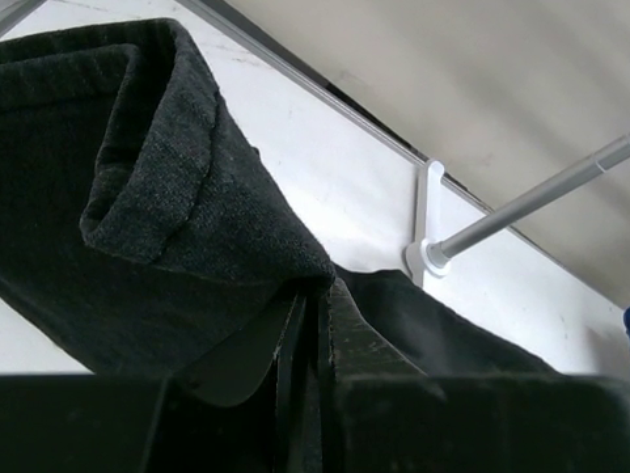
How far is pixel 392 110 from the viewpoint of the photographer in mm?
788

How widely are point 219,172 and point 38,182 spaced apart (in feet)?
0.20

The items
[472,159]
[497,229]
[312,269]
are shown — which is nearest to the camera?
[312,269]

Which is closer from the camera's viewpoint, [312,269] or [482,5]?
[312,269]

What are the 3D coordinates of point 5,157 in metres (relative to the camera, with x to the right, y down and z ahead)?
(-0.086, -0.022, 0.145)

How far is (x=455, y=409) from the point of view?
32 millimetres

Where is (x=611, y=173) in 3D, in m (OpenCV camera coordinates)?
(0.467, -0.099, 0.786)

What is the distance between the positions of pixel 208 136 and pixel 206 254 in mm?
28

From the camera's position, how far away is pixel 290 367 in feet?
0.31

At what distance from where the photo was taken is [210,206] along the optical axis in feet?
0.40

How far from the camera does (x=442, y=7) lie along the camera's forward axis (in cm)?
65.2

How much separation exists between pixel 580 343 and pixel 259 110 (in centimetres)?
61.8

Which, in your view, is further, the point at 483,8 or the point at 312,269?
the point at 483,8

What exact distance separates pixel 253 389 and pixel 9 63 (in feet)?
0.38

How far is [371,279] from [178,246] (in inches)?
18.48

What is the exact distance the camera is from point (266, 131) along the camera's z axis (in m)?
0.64

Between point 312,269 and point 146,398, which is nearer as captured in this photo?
point 146,398

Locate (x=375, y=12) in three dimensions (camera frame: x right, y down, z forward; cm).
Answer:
(8.1, -30.0, 67.8)

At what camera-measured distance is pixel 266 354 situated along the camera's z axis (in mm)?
88

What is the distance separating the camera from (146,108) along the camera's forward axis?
0.432ft

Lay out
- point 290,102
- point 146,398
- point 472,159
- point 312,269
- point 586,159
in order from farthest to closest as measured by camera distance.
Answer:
point 472,159 > point 290,102 > point 586,159 > point 312,269 > point 146,398

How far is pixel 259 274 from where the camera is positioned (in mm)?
131

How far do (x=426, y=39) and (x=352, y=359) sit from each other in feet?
2.25
